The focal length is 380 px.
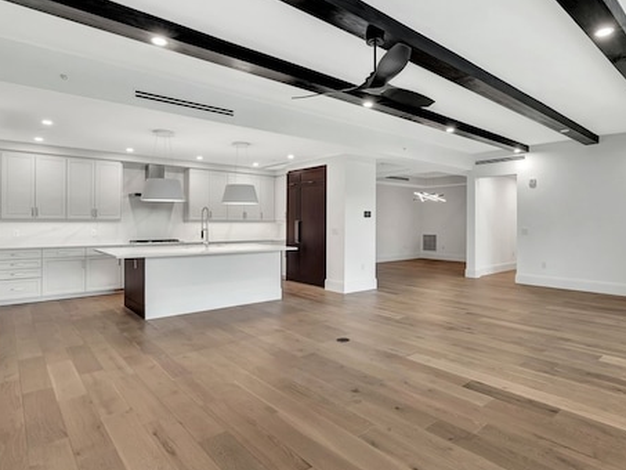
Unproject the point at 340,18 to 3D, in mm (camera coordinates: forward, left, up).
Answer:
(2625, -207, 1550)

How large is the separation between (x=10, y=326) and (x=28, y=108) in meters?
2.66

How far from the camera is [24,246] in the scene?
6448mm

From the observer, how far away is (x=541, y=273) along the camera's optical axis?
735 cm

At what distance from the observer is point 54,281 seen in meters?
6.59

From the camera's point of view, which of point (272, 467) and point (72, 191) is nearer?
point (272, 467)

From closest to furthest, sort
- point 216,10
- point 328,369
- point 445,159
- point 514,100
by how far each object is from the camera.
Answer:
point 216,10 < point 328,369 < point 514,100 < point 445,159

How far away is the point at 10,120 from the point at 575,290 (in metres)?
9.24

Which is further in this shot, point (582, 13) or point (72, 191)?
point (72, 191)

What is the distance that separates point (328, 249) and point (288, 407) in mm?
4705

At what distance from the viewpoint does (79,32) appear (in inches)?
130

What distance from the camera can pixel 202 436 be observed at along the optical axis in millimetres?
2416

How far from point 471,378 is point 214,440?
2067 millimetres

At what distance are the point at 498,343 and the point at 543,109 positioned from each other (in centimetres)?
313

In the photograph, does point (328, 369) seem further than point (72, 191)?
No

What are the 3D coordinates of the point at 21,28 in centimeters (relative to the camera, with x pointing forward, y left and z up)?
(328, 239, 172)

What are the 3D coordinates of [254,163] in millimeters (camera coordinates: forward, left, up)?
(8114, 1197, 1534)

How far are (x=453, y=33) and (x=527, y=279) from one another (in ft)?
20.5

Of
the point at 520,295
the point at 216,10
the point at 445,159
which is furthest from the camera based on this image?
the point at 445,159

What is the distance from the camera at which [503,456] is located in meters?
2.06

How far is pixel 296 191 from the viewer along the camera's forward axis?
8193 mm

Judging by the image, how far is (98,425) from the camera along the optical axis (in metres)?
2.60

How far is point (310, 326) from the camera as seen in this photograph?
4.77 m
